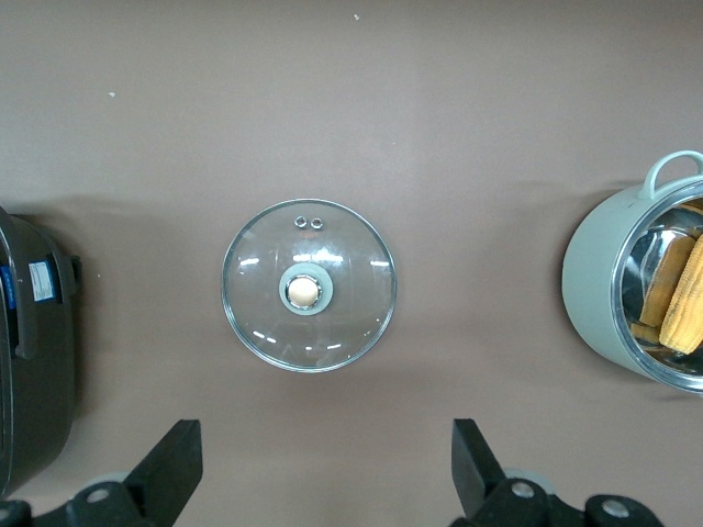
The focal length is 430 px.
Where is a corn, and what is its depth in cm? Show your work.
Location: (660, 293)
Edges: (647, 324), (683, 237)
Size in the image = sqrt((683 - 647)^2 + (324 - 237)^2) = 94 px
Actual size ≈ 11.1 cm
Depth = focal length * actual size / size in the image = 430 * 11.1 / 94 = 50.8 cm
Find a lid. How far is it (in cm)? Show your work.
Location: (309, 271)
Edges: (222, 285), (395, 285)
Size in the image = 395 - 222 = 173 px
Actual size ≈ 23.5 cm
Depth = focal length * actual size / size in the image = 430 * 23.5 / 173 = 58.4 cm
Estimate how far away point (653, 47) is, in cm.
54.9
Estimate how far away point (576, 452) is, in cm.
60.3
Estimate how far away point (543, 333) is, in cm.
58.7
